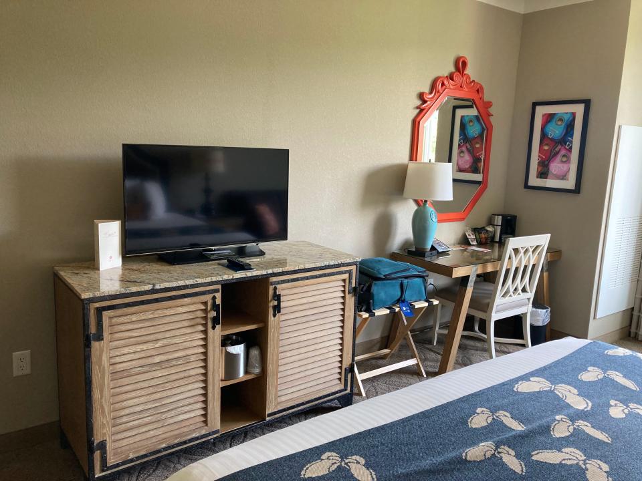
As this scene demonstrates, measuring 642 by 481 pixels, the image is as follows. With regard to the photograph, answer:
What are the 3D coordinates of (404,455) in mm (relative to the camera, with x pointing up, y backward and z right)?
(-520, -1274, 202)

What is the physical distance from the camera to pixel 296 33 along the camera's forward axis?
2.90 m

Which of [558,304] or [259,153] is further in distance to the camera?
[558,304]

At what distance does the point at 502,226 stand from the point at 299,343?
7.48ft

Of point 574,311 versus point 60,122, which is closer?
point 60,122

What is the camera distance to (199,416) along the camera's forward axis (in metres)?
2.30

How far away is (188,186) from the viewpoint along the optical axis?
7.91 feet

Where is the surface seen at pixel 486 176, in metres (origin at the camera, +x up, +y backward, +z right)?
(0.50, -4.09, 1.28)

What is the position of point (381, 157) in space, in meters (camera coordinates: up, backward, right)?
(0.54, -3.43, 0.39)

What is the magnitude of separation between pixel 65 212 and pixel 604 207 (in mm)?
3384

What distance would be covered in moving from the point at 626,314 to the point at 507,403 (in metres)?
3.16

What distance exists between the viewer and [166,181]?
2344 millimetres

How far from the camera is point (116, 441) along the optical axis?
2.07 m

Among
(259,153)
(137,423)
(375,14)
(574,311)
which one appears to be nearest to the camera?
(137,423)

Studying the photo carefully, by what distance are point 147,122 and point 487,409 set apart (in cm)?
193

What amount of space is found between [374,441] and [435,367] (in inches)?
87.6

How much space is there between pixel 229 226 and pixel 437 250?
1.55m

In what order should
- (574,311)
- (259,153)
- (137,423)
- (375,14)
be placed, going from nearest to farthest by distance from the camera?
(137,423), (259,153), (375,14), (574,311)

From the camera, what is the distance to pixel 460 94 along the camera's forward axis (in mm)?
3760

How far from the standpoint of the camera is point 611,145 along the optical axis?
3.61m

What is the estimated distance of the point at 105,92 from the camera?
237cm

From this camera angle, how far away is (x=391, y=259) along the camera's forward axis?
3516 mm

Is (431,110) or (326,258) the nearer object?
(326,258)
